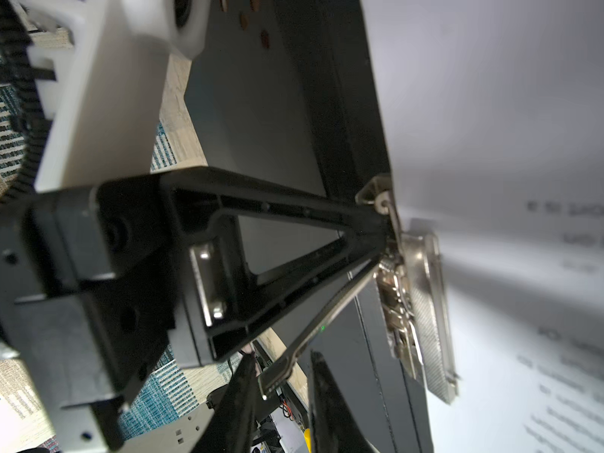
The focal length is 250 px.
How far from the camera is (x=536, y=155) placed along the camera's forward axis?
59 mm

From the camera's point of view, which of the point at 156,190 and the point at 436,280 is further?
the point at 436,280

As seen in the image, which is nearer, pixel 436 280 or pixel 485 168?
pixel 485 168

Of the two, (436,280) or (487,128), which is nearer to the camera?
(487,128)

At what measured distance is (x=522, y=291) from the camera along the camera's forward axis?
0.073 metres

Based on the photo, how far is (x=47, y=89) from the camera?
0.079 metres

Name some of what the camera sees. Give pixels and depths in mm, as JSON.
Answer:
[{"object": "clip", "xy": [422, 306], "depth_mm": 100}]

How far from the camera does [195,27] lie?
0.087m

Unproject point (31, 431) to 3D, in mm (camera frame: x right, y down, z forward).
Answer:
(-620, 441, 539)

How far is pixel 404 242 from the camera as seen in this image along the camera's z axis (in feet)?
0.311

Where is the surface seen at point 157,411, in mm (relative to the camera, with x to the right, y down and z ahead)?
(-407, 485, 689)

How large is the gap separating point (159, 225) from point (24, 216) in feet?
0.097

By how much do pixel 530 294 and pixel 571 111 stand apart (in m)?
0.042

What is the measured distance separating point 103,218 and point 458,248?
9.8 cm

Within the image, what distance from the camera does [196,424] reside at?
0.377 m

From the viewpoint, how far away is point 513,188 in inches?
2.57

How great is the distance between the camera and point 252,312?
95mm

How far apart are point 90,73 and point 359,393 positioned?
0.765 ft
